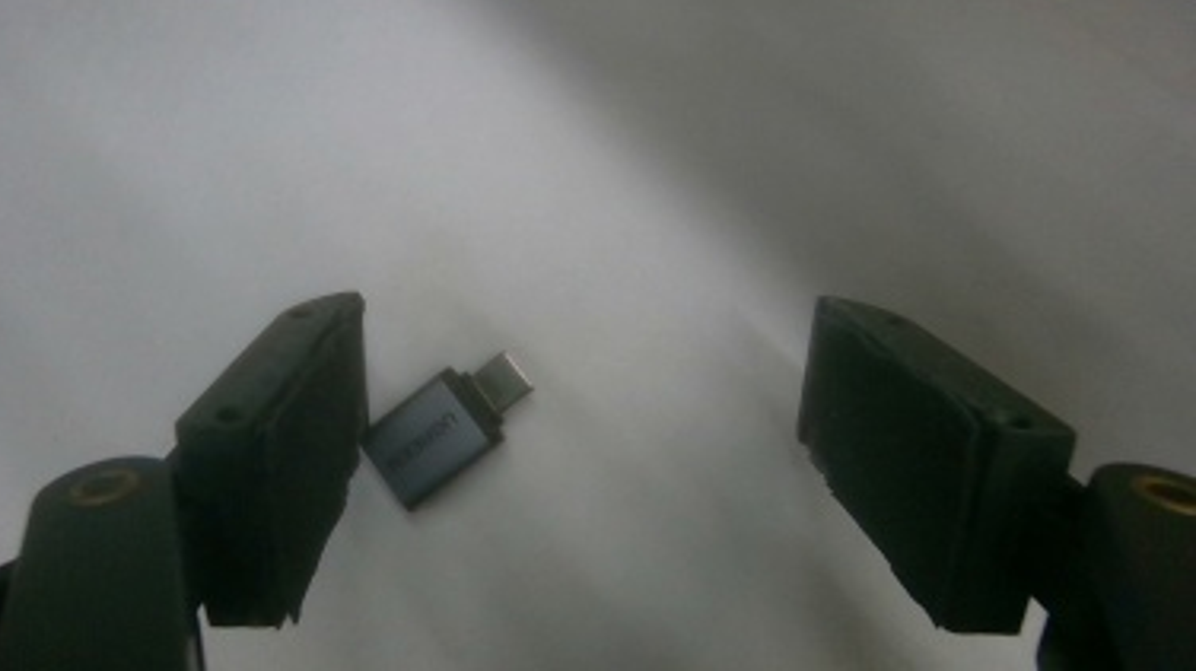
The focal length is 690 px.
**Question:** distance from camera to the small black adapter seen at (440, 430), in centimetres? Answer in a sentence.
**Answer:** Seen from the camera, the small black adapter seen at (440, 430) lies at a depth of 10.6 centimetres.

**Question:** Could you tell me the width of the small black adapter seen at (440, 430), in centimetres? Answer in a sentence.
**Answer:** The real-world width of the small black adapter seen at (440, 430) is close to 1.3 centimetres.

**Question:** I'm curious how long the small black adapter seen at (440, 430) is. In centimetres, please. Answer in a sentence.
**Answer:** Based on the photo, the length of the small black adapter seen at (440, 430) is estimated at 2.7 centimetres.

